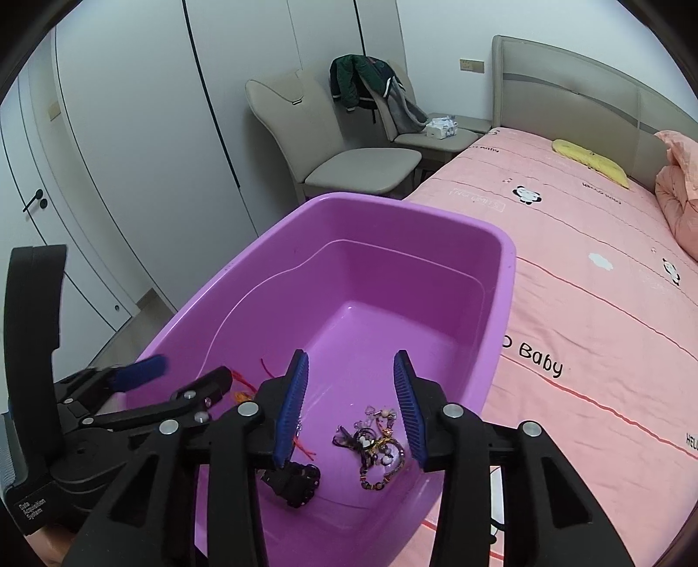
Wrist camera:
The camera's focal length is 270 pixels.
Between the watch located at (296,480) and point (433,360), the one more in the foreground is the watch located at (296,480).
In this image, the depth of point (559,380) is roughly 0.286m.
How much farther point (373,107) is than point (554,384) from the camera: 0.839m.
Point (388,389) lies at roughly 0.331m from the camera.
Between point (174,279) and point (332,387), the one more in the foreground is point (332,387).
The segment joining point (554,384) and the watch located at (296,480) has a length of 0.353m.
